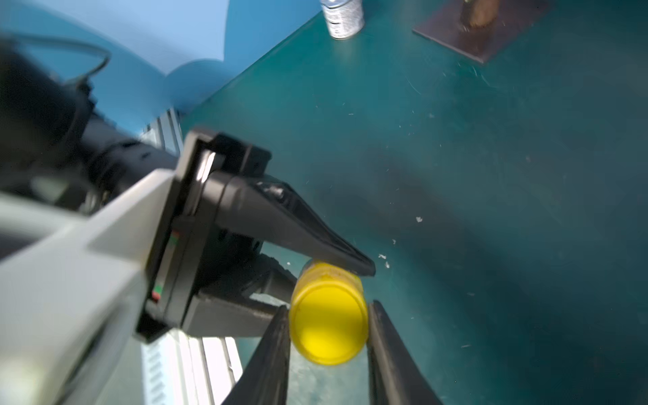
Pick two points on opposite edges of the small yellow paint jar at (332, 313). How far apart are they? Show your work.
Real span ≈ 3.0 cm
Opposite edges: (290, 313), (367, 313)
Span in the image = 367 − 290 = 77 px
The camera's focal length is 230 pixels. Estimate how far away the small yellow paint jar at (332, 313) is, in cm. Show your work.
Depth = focal length × real span ÷ span in the image = 230 × 3.0 ÷ 77 = 9.0 cm
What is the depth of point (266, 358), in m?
0.067
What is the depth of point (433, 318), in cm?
22.7
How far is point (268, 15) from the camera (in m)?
0.503
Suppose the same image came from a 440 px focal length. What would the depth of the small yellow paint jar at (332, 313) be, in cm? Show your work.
Depth = focal length × real span ÷ span in the image = 440 × 3.0 ÷ 77 = 17.1 cm
